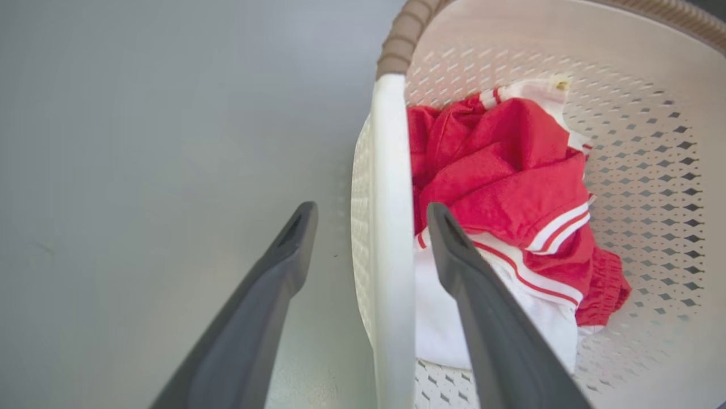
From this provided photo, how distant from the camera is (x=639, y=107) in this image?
0.187 metres

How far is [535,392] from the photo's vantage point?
0.160 feet

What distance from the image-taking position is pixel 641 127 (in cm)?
19.0

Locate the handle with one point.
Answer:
(401, 40)

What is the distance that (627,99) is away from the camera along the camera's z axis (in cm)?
18.8

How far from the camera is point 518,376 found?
0.053 metres

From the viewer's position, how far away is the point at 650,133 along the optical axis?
7.35 inches

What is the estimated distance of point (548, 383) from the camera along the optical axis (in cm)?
5.0

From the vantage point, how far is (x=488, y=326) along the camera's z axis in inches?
2.48
